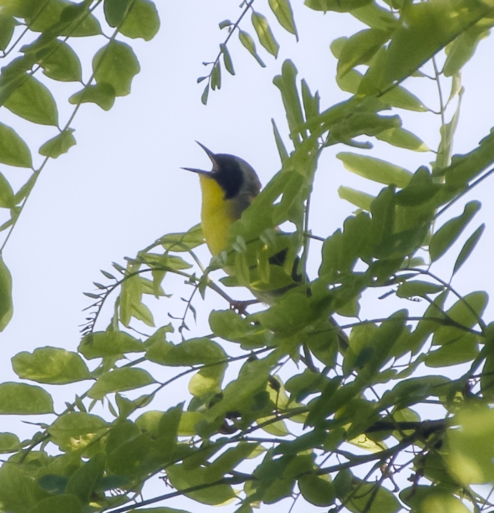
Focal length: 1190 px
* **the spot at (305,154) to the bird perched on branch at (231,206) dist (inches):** 9.9
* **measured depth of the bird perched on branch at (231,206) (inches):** 20.8
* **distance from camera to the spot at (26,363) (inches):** 11.9
